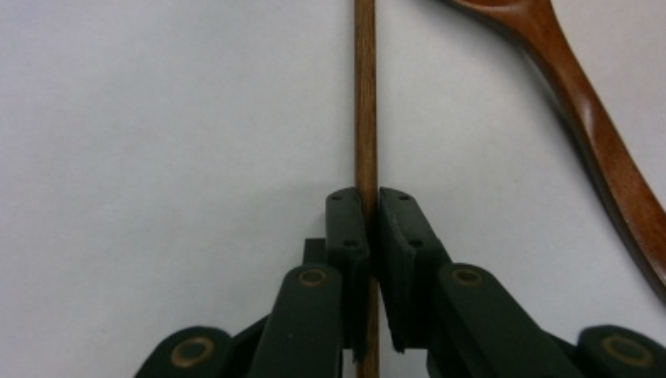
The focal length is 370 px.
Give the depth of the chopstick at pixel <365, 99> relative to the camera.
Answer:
109 millimetres
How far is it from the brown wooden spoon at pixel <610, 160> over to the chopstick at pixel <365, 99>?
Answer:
78 millimetres
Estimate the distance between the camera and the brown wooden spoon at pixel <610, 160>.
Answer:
111 millimetres
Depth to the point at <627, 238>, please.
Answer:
117 millimetres
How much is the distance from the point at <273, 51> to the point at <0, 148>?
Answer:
81 millimetres
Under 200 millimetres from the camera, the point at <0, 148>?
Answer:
yes
